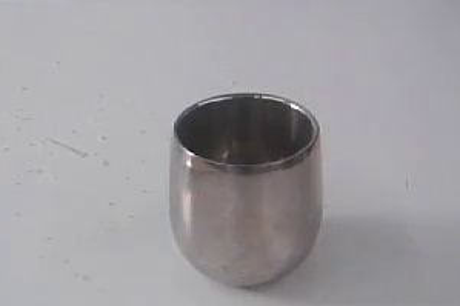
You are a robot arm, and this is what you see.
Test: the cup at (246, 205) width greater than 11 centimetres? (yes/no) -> no
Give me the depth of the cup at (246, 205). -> 326 millimetres
